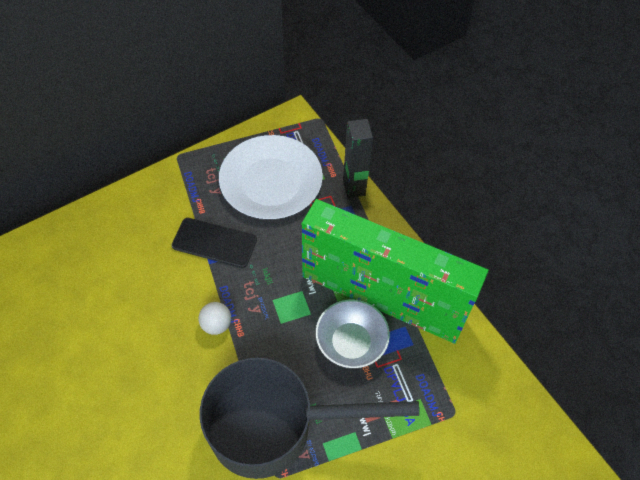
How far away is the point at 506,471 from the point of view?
1124mm

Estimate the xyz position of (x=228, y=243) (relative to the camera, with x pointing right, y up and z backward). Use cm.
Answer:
(-17.4, -0.7, -132.3)

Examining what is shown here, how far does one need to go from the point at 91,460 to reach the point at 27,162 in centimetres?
59.3

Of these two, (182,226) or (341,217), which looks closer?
(341,217)

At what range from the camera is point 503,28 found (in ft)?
8.52

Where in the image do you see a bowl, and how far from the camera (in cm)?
(352,333), 123.7 cm

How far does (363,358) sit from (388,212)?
315 mm

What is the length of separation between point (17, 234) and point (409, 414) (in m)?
0.82

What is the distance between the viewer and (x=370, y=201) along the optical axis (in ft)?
4.56

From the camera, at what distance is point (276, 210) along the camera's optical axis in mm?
1361

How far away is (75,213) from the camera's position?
4.476 feet

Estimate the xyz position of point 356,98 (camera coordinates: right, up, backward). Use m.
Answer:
(0.126, 0.489, -2.407)

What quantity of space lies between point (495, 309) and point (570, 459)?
2.910 ft

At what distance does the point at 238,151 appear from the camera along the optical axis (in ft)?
4.66

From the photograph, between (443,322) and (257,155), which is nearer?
(443,322)

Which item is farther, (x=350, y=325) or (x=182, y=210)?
(x=182, y=210)

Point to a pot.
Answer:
(270, 416)

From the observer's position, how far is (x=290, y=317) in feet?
4.12

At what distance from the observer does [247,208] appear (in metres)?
1.35
